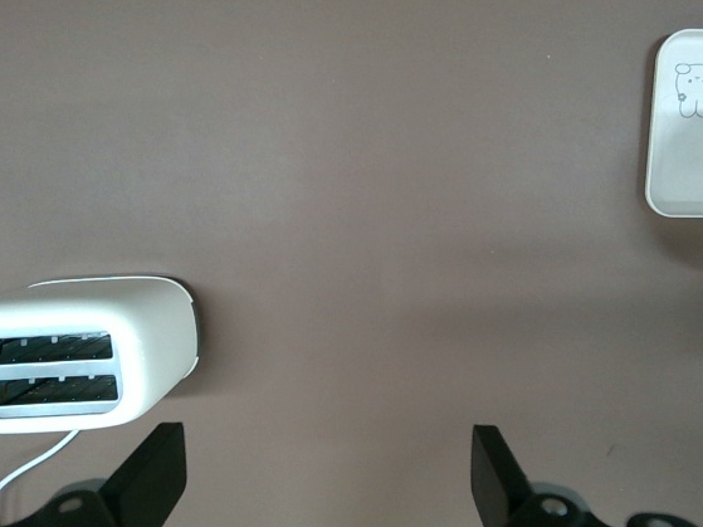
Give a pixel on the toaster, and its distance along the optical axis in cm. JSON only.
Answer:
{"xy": [72, 351], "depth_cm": 51.0}

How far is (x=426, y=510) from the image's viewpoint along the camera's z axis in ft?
2.133

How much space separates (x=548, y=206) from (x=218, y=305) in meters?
0.433

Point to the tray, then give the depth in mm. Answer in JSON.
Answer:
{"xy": [693, 152], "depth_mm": 591}

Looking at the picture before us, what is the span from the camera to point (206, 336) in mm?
623

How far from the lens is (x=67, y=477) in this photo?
64.6 cm

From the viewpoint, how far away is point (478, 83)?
0.587 meters

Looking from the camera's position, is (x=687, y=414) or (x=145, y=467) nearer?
(x=145, y=467)

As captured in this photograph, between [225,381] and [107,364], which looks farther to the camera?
[225,381]

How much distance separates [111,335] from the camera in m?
0.472

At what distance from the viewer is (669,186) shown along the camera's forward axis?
595mm

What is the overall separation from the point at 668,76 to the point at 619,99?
0.063m

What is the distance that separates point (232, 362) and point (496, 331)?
34.2 centimetres

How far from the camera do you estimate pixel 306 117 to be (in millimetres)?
591

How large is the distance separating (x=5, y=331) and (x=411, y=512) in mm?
528

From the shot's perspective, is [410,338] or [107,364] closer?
[107,364]

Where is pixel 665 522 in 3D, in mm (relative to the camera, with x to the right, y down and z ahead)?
(62, 51, 94)

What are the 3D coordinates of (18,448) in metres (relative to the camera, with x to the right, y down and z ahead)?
(-0.439, 0.244, 0.640)

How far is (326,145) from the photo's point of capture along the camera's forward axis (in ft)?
1.953
